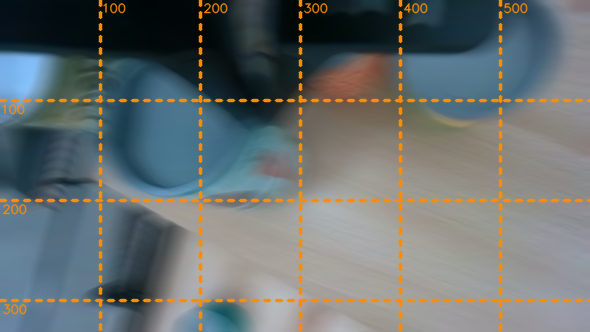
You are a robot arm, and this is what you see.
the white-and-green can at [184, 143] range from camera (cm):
11.4
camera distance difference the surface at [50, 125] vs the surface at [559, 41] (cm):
5.3
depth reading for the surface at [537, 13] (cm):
11.3
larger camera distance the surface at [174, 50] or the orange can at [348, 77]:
orange can at [348, 77]
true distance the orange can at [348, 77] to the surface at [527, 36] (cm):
7.2
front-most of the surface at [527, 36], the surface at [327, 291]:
surface at [527, 36]
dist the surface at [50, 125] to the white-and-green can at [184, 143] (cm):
10.8
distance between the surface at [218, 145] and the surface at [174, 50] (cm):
6.8
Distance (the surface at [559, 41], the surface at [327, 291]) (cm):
15.3
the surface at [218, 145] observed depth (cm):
11.1
